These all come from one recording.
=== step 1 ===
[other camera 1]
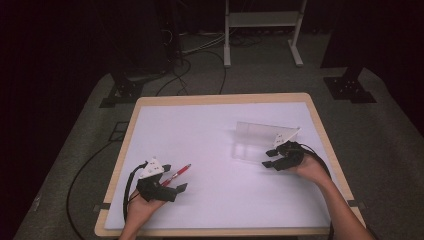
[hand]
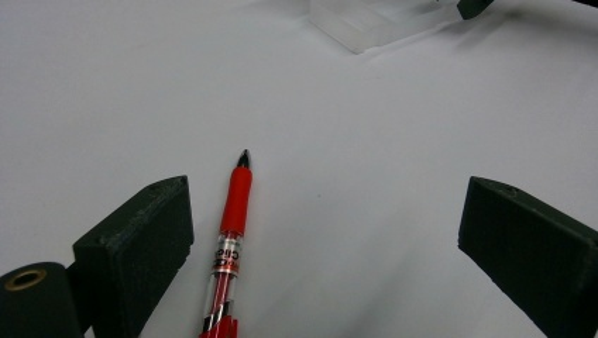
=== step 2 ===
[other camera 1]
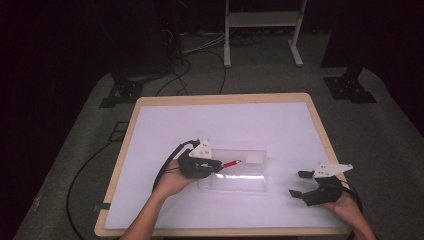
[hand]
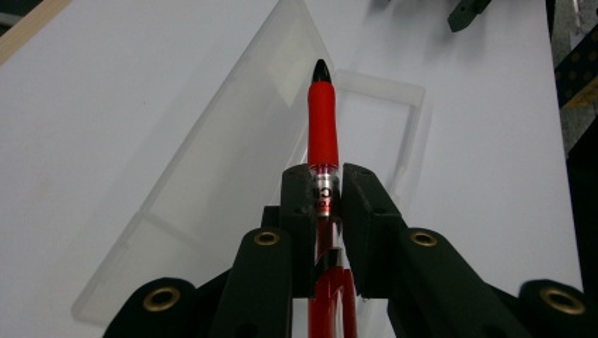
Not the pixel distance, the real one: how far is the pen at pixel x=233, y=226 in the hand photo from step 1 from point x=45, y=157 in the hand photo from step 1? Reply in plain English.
roughly 12 cm
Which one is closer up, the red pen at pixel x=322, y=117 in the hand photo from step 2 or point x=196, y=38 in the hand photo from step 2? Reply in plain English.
It's the red pen at pixel x=322, y=117 in the hand photo from step 2.
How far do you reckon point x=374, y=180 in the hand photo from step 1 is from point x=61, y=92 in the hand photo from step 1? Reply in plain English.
About 22 cm.
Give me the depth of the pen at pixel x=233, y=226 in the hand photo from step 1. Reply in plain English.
That's 15 cm.
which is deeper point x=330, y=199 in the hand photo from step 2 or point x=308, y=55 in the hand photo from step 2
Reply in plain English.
Point x=308, y=55 in the hand photo from step 2 is more distant.
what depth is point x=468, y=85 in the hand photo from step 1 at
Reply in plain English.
It's 25 cm away.
